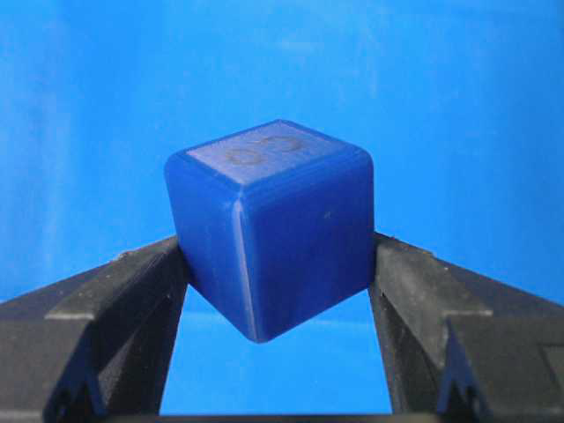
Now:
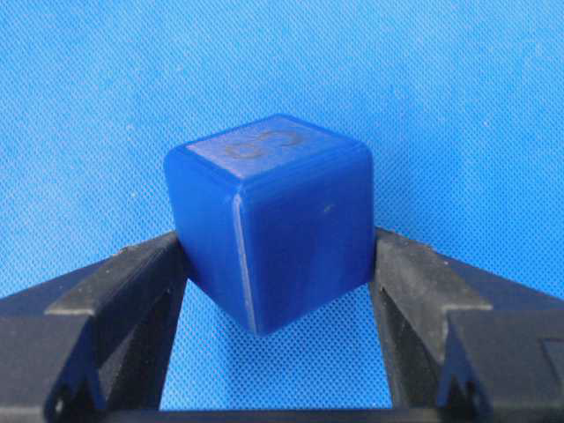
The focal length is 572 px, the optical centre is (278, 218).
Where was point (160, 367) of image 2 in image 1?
on the gripper
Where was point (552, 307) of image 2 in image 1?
on the gripper
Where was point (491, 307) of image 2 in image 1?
on the gripper
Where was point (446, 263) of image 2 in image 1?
on the gripper
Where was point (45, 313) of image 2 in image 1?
on the gripper
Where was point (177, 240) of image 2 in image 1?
on the gripper
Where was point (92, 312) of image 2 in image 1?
on the gripper
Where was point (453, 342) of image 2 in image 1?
on the gripper
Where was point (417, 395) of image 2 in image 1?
on the gripper
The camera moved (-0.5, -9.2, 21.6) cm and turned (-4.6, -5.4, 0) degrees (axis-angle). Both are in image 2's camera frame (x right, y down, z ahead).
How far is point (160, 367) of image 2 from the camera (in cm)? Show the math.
Same point in image 1: it moves with the camera, so can't triangulate
Estimated depth ≈ 13.1 cm
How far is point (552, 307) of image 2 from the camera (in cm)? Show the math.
Same point in image 1: it moves with the camera, so can't triangulate
Estimated depth ≈ 9.1 cm
